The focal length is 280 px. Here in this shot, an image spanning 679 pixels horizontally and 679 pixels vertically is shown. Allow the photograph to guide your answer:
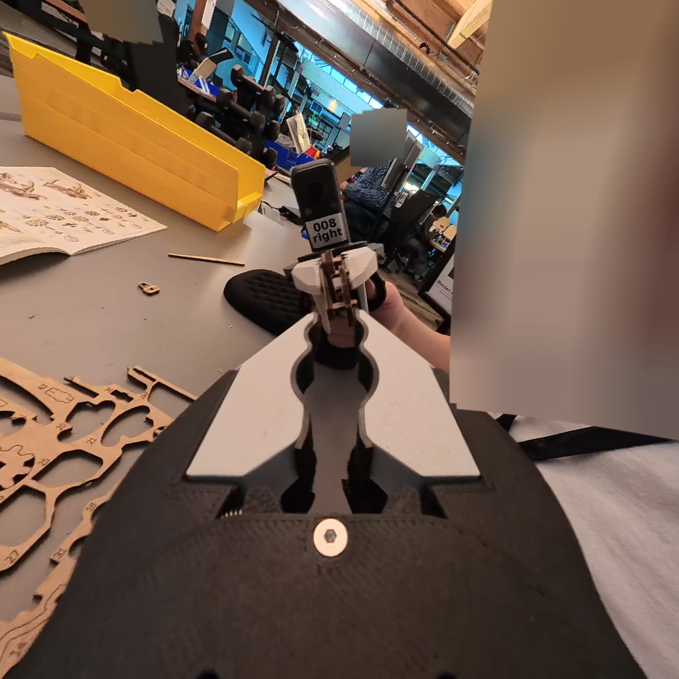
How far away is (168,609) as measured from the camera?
0.139ft

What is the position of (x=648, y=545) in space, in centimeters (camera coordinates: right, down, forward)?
(16.5, 11.0, 15.2)

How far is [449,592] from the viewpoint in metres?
0.044

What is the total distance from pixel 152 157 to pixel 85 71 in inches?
8.35

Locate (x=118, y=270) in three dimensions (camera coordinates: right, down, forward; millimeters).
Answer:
(-210, -65, 271)

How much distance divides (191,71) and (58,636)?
5.318 m

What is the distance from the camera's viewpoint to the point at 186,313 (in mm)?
273

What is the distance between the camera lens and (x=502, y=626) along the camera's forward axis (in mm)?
41

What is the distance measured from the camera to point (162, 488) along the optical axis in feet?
0.203

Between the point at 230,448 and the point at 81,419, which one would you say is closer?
the point at 230,448

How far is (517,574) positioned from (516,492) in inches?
0.71

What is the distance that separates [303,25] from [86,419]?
731.0 centimetres

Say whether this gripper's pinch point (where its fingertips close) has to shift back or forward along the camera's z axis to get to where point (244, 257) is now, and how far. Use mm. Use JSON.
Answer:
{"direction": "forward", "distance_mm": 288}

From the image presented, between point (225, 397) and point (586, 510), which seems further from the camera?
point (586, 510)

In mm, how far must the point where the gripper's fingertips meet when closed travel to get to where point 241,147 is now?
1039

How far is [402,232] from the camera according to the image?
2237mm

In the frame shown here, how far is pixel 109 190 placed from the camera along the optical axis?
0.385 meters

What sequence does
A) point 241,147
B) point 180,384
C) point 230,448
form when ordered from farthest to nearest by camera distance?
point 241,147, point 180,384, point 230,448

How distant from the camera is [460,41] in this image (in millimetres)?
4168

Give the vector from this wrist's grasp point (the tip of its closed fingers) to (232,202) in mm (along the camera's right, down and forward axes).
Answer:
(-161, -194, 279)

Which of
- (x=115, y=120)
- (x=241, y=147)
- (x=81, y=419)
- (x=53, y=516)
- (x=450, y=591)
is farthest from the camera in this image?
(x=241, y=147)

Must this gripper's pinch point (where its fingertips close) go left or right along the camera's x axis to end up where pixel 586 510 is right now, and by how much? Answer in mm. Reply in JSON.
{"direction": "right", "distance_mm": 154}

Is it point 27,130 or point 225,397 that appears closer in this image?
point 225,397

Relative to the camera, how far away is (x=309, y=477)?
0.666 feet

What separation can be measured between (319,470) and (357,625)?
0.182 metres

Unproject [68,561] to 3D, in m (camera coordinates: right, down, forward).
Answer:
(-0.110, 0.090, 0.115)

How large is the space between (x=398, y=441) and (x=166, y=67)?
1592 millimetres
